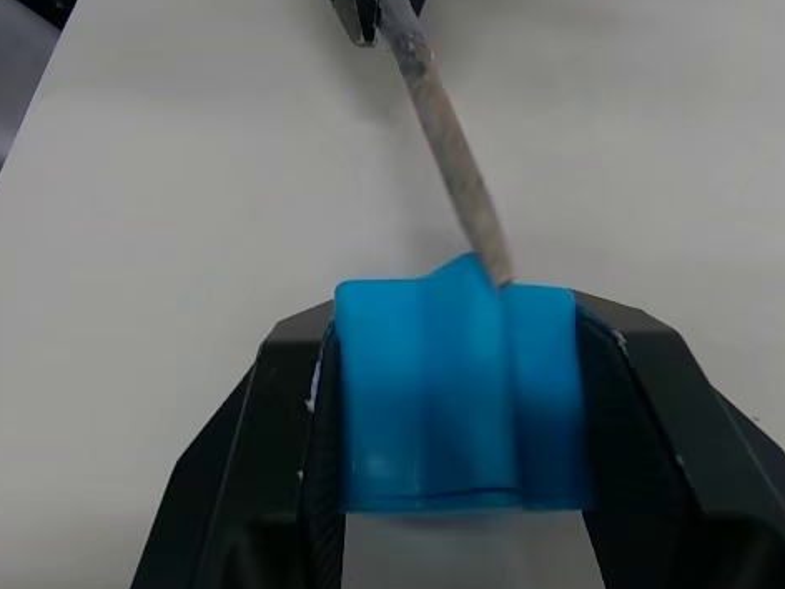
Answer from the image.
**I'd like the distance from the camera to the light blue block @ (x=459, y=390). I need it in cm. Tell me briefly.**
Depth: 7.6 centimetres.

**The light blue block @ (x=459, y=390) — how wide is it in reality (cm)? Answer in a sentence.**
I'd put it at 2.9 centimetres.

